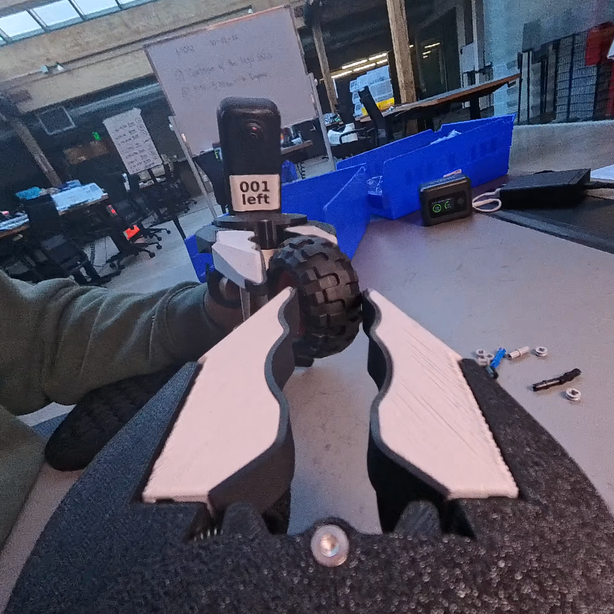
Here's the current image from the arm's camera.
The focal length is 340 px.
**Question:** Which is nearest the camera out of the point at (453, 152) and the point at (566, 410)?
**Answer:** point at (566, 410)

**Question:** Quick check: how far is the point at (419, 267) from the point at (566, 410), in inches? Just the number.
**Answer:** 10.3

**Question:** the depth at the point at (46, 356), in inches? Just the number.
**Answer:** 14.6

